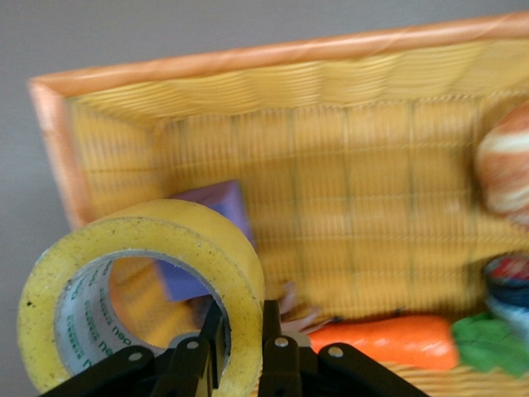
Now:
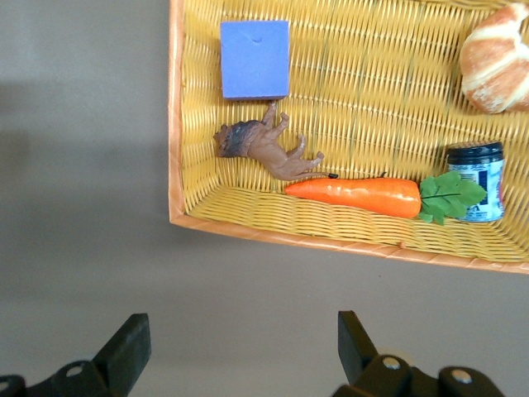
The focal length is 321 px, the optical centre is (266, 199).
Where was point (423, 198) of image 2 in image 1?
[461, 344]
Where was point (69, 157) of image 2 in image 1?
hidden
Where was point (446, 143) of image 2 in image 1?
[480, 257]
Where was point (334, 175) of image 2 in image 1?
[337, 318]
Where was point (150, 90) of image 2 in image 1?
hidden
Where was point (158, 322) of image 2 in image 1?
out of view
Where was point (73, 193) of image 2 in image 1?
hidden
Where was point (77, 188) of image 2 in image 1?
hidden
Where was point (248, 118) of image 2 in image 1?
hidden
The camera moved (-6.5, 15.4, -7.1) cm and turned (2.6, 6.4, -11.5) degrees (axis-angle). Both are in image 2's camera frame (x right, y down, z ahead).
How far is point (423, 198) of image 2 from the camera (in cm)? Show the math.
Match in image 1: (461, 344)
Lens distortion: small
Corrected for the turn = (461, 344) rotated by (-2.6, -6.4, 11.5) degrees = (387, 385)
Disparity in y = 385 − 198 = 187 px
Pixels from centre = 385 − 199 = 186 px
Depth = (focal length × move down − pixels from centre × move ahead) ÷ disparity = (321 × 15.4 − 186 × (-7.1)) ÷ 187 = (4943.4 − (-1320.6)) ÷ 187 = 6264 ÷ 187 = 33.5 cm
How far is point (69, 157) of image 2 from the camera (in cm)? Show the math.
Match in image 1: hidden, so can't triangulate
Depth by eye ≈ 36.8 cm
